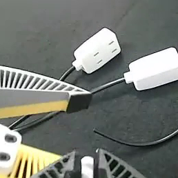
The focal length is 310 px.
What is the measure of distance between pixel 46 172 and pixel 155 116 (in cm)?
20.3

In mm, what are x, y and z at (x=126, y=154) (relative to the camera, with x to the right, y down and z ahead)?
(35, 60, 283)

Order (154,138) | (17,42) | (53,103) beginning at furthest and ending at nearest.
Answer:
(17,42)
(154,138)
(53,103)

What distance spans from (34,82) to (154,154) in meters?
0.131

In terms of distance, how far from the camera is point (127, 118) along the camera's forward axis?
308 millimetres

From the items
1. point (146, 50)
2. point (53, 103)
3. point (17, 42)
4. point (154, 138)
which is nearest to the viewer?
point (53, 103)

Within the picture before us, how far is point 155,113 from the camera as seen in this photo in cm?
29.9

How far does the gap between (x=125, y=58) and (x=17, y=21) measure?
0.238m

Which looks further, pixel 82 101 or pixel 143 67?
pixel 143 67

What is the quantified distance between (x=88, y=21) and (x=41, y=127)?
0.183 m

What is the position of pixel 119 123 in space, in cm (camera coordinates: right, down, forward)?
(3.1, 3.5, 30.8)

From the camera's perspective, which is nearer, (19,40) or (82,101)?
(82,101)

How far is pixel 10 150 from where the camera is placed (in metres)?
0.135

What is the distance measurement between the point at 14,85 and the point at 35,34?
0.979ft

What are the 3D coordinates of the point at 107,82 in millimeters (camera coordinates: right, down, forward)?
(22, -7, 356)

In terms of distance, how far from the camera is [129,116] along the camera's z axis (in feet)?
1.010

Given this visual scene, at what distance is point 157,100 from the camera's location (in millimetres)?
309

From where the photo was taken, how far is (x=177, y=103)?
0.972ft

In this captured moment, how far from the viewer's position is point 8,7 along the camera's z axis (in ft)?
1.878

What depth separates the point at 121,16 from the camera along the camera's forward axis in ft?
1.412

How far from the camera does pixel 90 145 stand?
0.304 meters

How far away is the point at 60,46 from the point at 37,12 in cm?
11.3

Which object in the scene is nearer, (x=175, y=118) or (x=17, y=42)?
(x=175, y=118)
